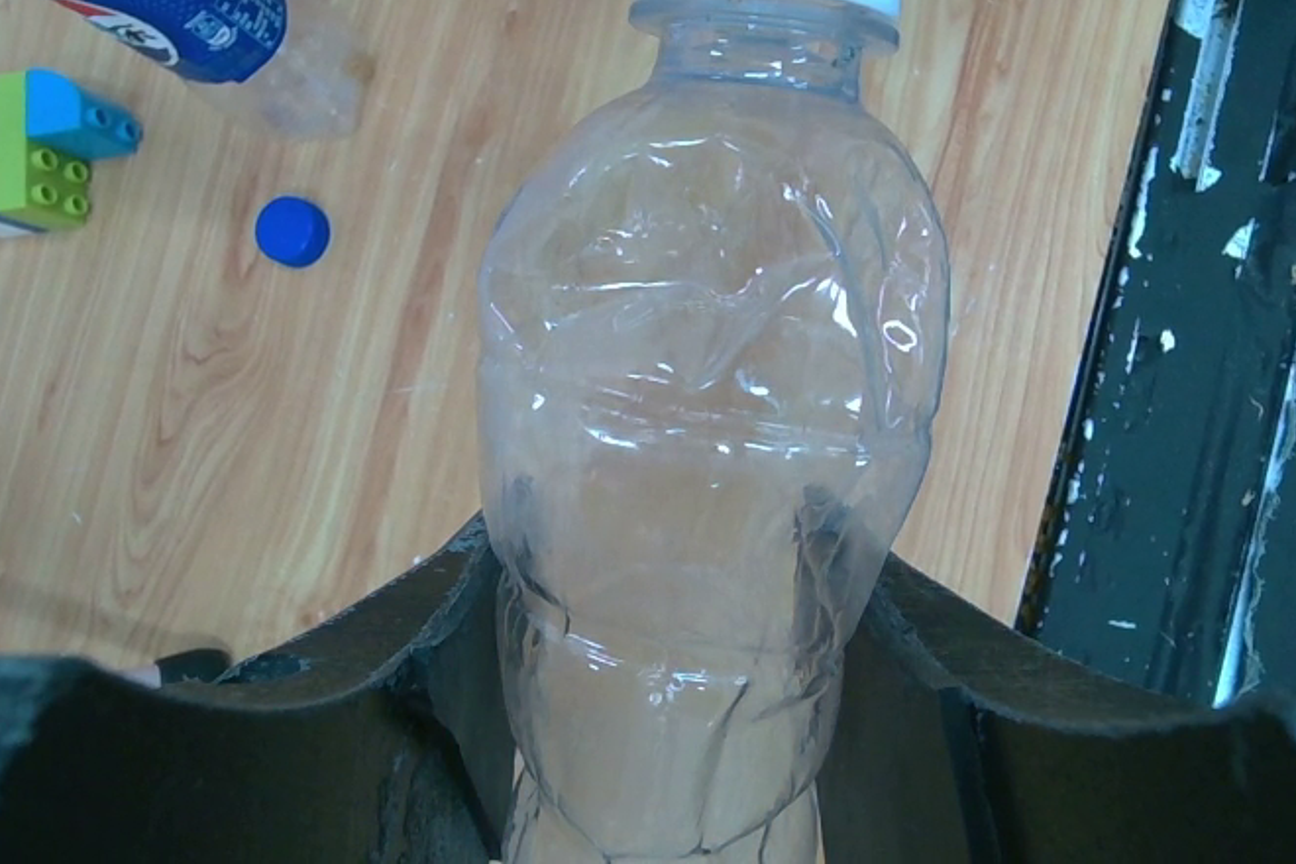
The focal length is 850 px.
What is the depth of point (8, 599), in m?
0.40
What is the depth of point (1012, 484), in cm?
31.7
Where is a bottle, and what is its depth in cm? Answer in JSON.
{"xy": [709, 374], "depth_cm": 8.6}
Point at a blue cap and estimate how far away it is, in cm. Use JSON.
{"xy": [293, 226], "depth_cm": 36.8}
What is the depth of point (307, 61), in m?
0.34
